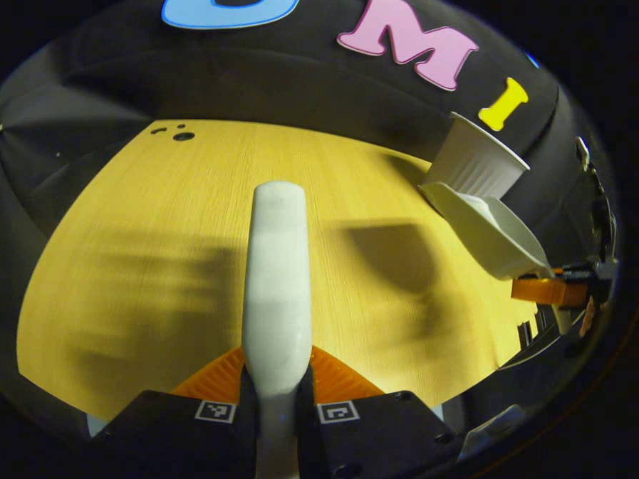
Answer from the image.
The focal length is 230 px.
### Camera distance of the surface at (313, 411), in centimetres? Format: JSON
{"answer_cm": 6.5}

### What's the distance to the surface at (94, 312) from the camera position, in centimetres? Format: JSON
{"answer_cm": 14.7}

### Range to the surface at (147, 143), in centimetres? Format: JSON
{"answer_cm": 37.7}

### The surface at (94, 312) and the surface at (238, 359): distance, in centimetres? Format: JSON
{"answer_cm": 20.7}

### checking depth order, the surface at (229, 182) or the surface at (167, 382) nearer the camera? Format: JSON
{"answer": "surface at (167, 382)"}

